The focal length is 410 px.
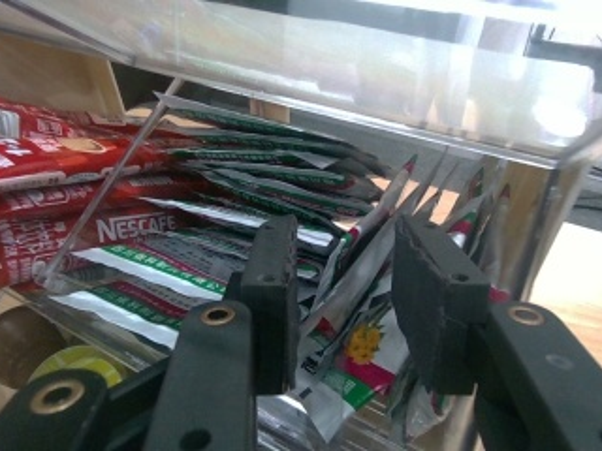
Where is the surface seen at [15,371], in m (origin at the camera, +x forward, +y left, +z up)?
(0.244, 0.169, -0.086)

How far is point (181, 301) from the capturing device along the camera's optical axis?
12.0cm

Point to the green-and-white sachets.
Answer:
[290, 209]

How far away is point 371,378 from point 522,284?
0.146 feet

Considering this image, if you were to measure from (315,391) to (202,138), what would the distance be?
96 mm

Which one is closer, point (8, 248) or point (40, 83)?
point (8, 248)

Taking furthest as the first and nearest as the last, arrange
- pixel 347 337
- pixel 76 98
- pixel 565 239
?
pixel 565 239 > pixel 76 98 > pixel 347 337

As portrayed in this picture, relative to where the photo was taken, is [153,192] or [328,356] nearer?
[328,356]

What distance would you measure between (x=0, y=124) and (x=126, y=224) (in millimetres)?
63

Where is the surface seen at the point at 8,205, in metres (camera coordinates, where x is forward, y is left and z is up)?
(0.116, 0.082, 0.006)

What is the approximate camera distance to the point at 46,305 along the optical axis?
126 millimetres

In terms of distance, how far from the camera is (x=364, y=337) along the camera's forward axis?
4.22 inches

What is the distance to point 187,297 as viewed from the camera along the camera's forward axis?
4.77 inches

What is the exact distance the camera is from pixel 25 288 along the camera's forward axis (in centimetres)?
12.8

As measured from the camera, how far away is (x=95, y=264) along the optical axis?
13.9 cm

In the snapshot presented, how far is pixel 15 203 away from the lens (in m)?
0.117

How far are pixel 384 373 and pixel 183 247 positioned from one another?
0.080m

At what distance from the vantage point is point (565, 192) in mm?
101
